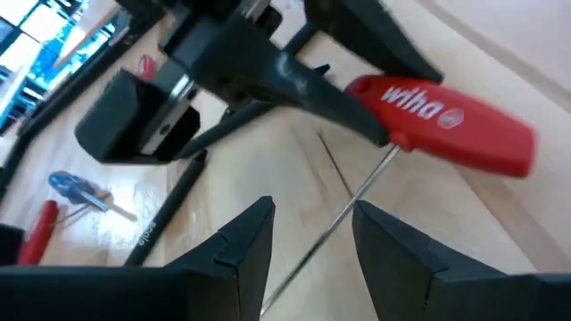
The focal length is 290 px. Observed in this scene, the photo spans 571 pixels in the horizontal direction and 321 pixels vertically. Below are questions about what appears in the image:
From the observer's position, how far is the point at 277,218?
0.530ft

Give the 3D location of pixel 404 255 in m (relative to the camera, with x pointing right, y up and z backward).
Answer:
(0.027, -0.022, -0.068)

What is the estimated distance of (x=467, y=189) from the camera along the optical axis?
0.382 feet

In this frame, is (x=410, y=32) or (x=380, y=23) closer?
(x=380, y=23)

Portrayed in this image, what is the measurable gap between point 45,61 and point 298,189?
13.932 feet

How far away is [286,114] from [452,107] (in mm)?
115

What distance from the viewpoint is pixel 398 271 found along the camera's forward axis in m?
0.071

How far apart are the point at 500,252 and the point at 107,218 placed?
0.967ft

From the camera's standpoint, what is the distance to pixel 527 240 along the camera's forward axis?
99mm

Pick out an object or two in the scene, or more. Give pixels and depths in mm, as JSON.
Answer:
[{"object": "shaft", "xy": [338, 222], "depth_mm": 140}]

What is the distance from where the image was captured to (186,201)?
213mm

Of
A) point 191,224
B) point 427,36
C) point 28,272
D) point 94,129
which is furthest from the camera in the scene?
point 191,224

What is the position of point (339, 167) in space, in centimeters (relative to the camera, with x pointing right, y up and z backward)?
(2.7, -0.2, -15.5)

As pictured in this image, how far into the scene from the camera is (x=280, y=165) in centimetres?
17.9

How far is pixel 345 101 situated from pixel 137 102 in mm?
80

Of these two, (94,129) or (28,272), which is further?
(94,129)

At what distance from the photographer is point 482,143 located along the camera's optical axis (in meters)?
0.091

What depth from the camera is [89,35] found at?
1630 millimetres
